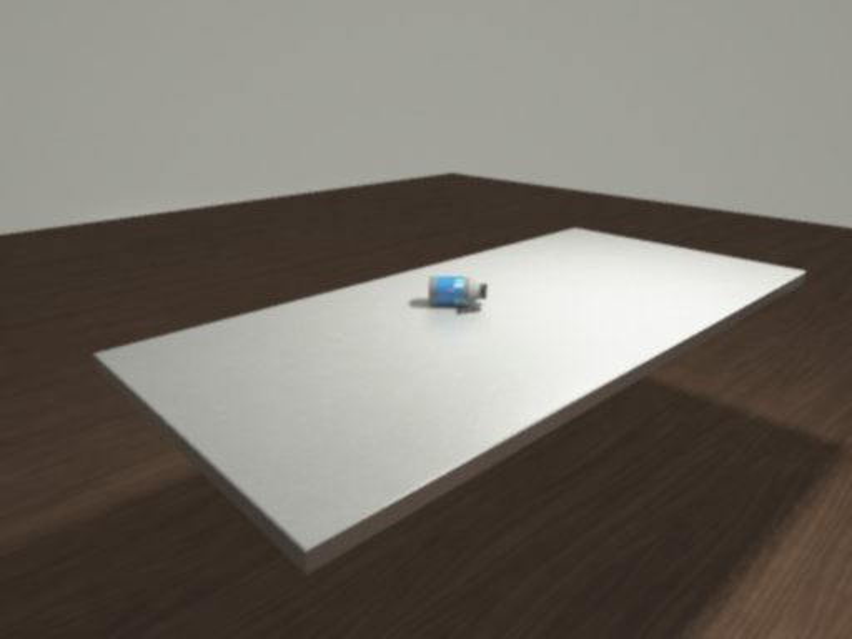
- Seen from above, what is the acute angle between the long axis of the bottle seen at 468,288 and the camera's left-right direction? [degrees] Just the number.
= 5
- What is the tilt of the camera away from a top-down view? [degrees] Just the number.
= 69
